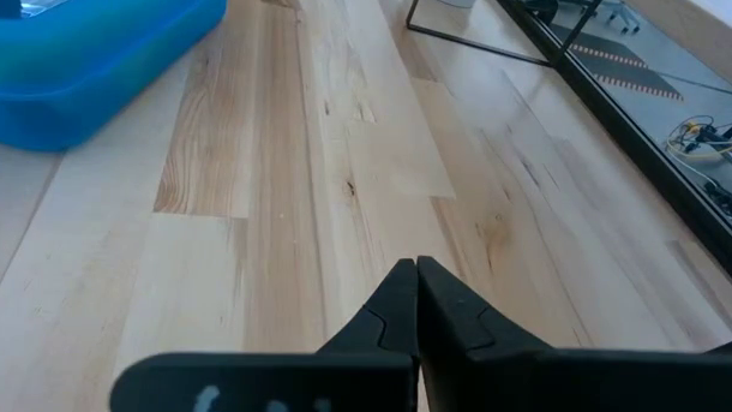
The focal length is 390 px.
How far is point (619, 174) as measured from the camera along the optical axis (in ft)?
1.17

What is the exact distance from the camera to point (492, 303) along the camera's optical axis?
0.21 m

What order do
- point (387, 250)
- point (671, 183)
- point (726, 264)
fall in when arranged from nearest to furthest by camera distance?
point (387, 250), point (726, 264), point (671, 183)

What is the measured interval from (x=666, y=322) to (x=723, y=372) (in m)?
0.27

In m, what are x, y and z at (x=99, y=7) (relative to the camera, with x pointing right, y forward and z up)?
(-0.137, 0.201, 0.101)

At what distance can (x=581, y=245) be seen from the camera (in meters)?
0.27

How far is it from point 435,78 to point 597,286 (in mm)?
228

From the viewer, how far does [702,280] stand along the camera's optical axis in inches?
11.21

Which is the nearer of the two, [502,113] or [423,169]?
[423,169]

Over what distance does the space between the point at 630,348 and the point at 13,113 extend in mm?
336

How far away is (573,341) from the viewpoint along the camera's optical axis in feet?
0.69

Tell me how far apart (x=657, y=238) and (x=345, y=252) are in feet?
0.87

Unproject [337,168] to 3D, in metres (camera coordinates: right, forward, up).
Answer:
(-0.017, 0.243, 0.023)

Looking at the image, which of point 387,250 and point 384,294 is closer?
point 384,294

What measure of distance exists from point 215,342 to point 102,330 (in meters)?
0.04

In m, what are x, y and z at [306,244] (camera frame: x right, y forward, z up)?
(-0.030, 0.199, -0.020)

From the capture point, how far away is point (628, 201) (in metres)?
0.33

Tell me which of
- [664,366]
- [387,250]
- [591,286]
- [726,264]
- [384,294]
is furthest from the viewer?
[726,264]

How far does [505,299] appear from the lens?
21.5 cm

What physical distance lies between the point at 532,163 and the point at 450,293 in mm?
273

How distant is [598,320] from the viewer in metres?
0.23

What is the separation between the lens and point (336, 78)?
0.31 m

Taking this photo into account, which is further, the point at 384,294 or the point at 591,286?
the point at 591,286
